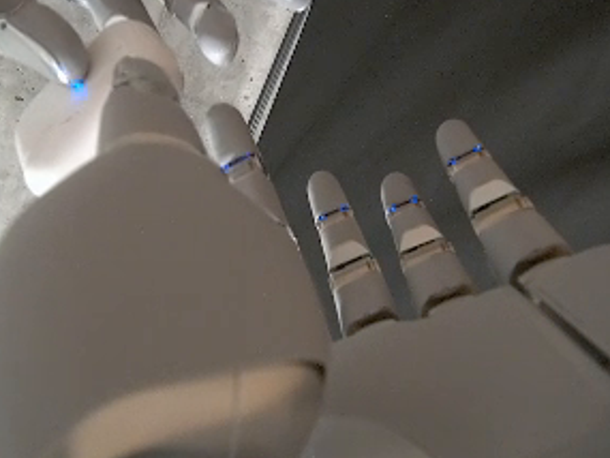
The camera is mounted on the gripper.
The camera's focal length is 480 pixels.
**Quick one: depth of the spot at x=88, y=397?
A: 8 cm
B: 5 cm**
B: 5 cm

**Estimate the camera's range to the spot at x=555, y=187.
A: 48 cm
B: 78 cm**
A: 48 cm

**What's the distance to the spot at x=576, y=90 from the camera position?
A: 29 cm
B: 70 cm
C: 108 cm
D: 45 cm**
D: 45 cm

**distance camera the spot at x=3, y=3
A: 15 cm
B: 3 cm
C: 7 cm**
A: 15 cm

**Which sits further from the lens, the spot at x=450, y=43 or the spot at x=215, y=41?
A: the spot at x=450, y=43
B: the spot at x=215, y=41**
A: the spot at x=450, y=43

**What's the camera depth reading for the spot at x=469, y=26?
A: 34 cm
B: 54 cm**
B: 54 cm

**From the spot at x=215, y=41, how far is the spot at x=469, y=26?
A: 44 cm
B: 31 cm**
A: 44 cm

